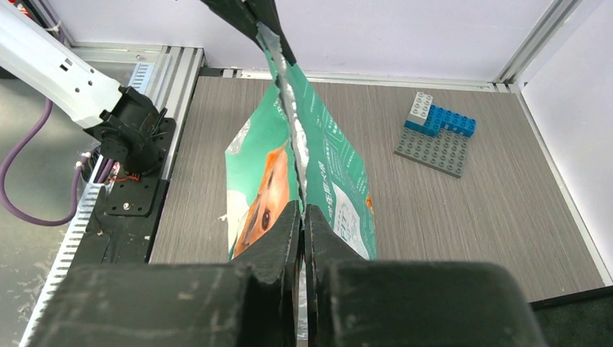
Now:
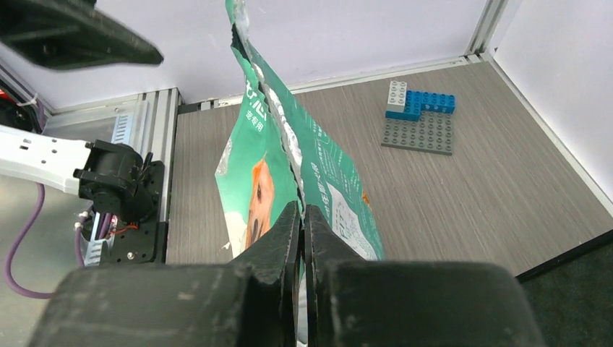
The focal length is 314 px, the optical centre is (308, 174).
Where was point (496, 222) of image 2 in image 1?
[488, 252]
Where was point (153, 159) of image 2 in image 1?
[166, 115]
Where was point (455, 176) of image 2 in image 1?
[458, 199]
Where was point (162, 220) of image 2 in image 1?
[164, 178]
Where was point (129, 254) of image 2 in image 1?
[126, 204]
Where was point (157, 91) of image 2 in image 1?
[182, 47]
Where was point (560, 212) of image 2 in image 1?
[551, 257]
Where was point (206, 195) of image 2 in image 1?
[212, 163]
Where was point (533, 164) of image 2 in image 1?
[535, 205]
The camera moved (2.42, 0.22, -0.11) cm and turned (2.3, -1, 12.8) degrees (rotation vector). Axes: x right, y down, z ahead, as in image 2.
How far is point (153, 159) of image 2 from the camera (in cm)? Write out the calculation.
Same point in image 1: (166, 115)
Lens distortion: small
Without the rotation = (166, 115) rotated by (-2.3, 1, -12.8) degrees = (165, 160)
Parallax in x = 165 - 153 = 12 px
Pixels from centre = 165 - 308 = -143 px
Depth = (focal length * move right - pixels from centre * move ahead) / parallax = (314 * 2.42 - (-143) * (-0.11)) / 12 = (759.88 - 15.73) / 12 = 744.15 / 12 = 62.0 cm
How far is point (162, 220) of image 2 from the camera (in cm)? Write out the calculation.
Same point in image 1: (164, 178)
Lens distortion: small
Without the rotation = (164, 178) rotated by (-2.3, 1, -12.8) degrees = (176, 222)
Parallax in x = 176 - 162 = 14 px
Pixels from centre = 176 - 308 = -132 px
Depth = (focal length * move right - pixels from centre * move ahead) / parallax = (314 * 2.42 - (-132) * (-0.11)) / 14 = (759.88 - 14.52) / 14 = 745.36 / 14 = 53.2 cm
